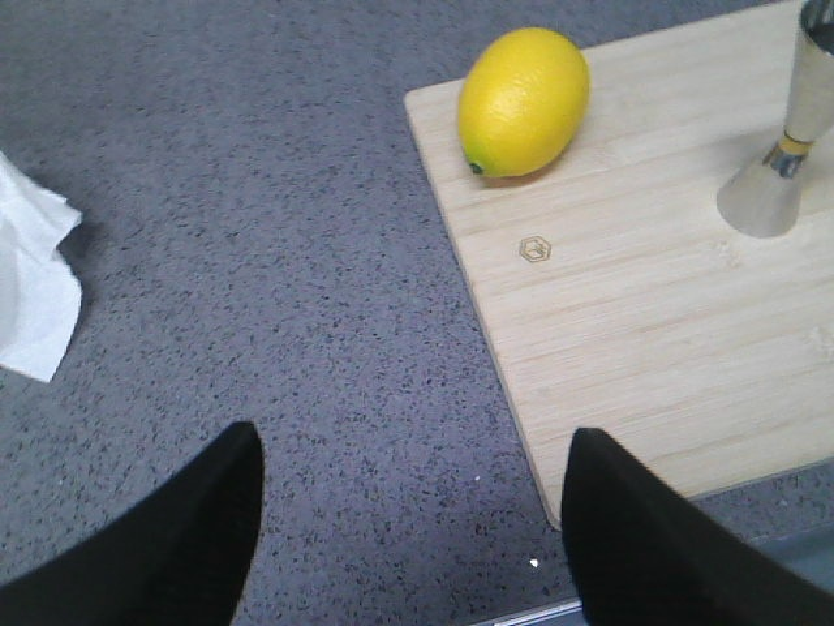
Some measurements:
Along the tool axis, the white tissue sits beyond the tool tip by 9.9 in.
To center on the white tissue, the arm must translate left.
